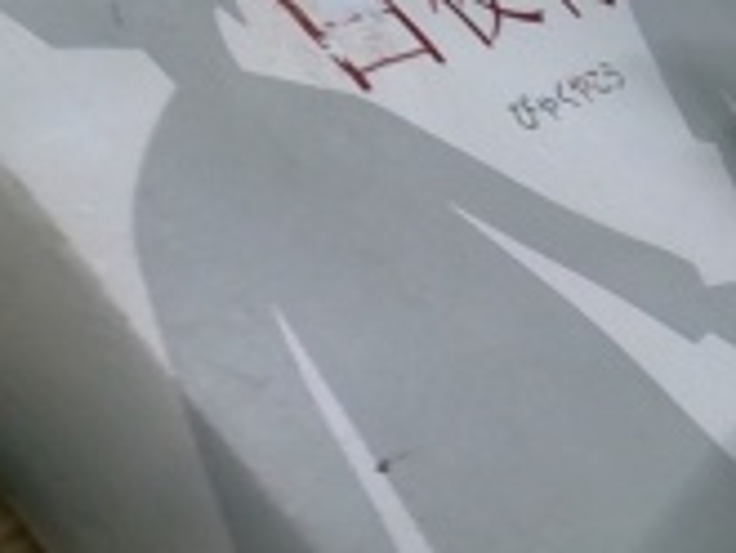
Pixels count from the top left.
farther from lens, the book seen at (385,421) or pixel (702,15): pixel (702,15)
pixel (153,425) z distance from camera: 7.5 cm
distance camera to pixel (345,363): 7.5 cm
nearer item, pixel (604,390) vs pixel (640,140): pixel (604,390)
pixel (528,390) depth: 8.2 cm
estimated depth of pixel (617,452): 8.2 cm
